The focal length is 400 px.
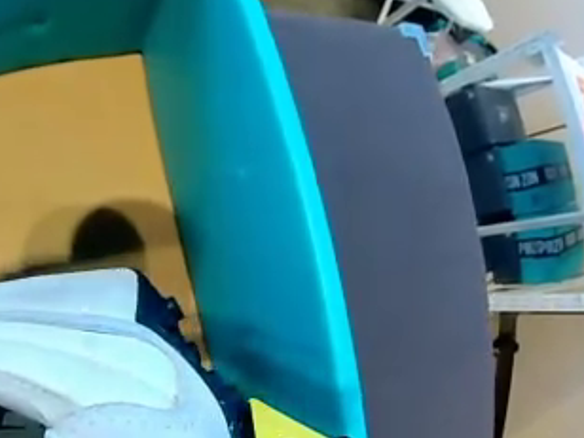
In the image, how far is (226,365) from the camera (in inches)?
8.51

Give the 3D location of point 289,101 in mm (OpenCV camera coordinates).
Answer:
(0, -40, 131)

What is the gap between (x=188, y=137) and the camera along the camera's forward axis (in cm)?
19.7

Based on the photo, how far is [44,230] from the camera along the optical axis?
0.650 ft

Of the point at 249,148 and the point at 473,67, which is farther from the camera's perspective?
the point at 473,67

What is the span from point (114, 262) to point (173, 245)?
0.04 m

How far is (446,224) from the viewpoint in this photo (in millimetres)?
383

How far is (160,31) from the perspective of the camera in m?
0.20

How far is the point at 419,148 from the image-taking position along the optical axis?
37.9 cm

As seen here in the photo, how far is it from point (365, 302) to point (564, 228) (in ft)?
3.79

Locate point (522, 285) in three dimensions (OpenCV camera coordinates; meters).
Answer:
(0.792, 0.200, 1.183)

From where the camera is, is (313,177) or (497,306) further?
(497,306)

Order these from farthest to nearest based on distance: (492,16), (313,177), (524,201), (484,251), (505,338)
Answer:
(492,16)
(505,338)
(484,251)
(524,201)
(313,177)

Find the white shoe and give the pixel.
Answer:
(8, 361)

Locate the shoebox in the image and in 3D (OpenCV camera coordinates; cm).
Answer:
(243,169), at (-1.9, -1.9, 15.5)

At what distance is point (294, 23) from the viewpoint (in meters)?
0.33

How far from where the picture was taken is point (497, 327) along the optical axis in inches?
67.89

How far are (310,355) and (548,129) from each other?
1.96 m

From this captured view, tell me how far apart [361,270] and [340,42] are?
20.8 centimetres
